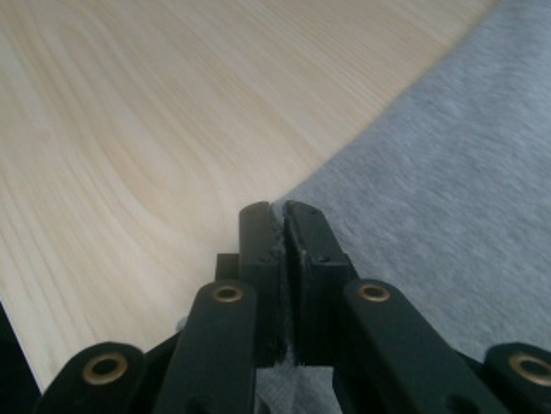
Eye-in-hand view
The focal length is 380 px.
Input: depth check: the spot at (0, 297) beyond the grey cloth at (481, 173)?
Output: No
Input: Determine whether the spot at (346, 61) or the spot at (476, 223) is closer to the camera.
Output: spot at (476, 223)
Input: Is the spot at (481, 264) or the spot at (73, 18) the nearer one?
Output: spot at (481, 264)
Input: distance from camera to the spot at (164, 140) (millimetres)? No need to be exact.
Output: 136
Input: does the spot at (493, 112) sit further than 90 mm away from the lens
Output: Yes
